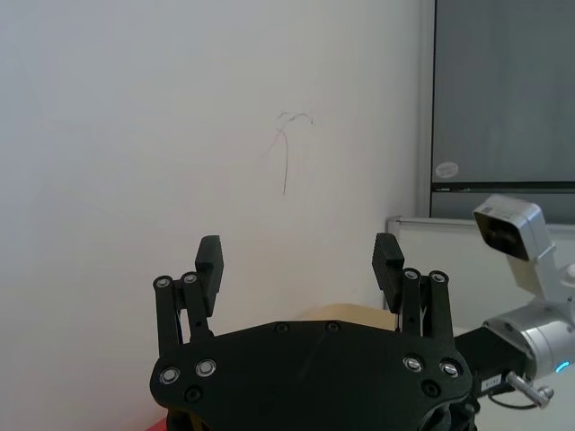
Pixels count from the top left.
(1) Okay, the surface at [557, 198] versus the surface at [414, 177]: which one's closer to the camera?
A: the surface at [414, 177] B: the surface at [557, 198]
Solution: B
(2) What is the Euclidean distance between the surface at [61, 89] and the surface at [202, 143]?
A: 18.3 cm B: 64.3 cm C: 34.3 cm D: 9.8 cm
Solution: A
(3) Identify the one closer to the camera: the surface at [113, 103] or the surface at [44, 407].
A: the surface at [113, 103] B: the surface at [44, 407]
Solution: B
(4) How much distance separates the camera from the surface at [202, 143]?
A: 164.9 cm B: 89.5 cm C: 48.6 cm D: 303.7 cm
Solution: C
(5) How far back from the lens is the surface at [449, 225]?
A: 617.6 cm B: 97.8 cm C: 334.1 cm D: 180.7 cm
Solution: B
